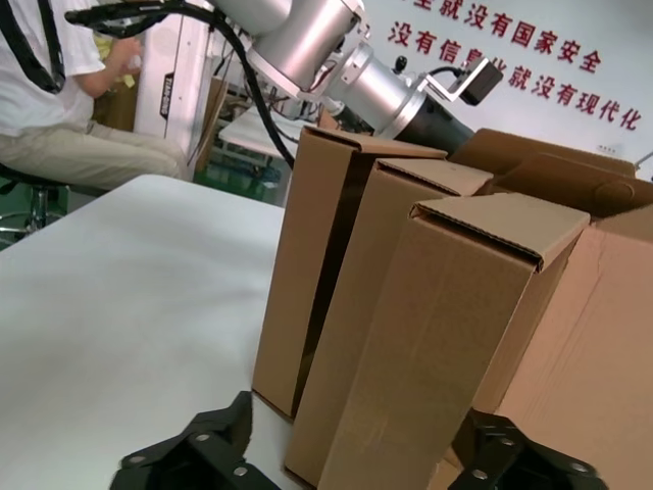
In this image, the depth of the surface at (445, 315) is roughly 16.0 cm.
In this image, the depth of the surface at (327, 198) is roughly 26.6 cm.
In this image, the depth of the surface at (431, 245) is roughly 15.8 cm.
